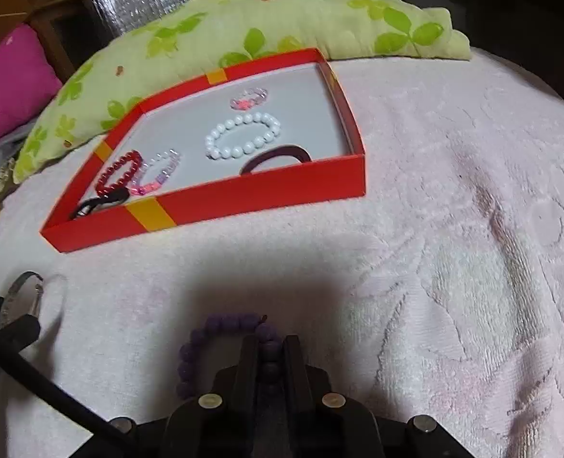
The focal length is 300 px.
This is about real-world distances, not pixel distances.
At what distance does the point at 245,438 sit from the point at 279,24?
1.446ft

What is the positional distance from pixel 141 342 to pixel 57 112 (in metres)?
0.538

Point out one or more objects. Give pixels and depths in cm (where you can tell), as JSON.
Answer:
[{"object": "red cardboard tray", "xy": [262, 202], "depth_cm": 17.9}, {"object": "purple beaded bracelet", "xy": [213, 337]}]

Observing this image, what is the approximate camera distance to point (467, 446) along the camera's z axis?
7.6 cm

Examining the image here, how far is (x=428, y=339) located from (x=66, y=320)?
0.756 ft

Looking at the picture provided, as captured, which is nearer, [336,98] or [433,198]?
[433,198]

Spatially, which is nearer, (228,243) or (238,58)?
(228,243)

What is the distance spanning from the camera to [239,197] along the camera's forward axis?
0.176m

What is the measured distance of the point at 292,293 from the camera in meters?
0.141

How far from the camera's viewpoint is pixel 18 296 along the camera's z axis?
203 mm

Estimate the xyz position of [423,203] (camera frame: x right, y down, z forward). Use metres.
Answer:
(0.086, -0.018, 0.166)

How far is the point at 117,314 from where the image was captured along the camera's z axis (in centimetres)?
15.7

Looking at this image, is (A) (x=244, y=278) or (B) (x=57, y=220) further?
(B) (x=57, y=220)

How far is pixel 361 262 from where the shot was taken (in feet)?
0.476

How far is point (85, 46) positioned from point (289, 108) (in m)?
1.033

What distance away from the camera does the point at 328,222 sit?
16.8 cm

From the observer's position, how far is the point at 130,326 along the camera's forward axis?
0.489ft

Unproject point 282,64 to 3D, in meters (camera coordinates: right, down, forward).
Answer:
(0.003, -0.220, 0.349)
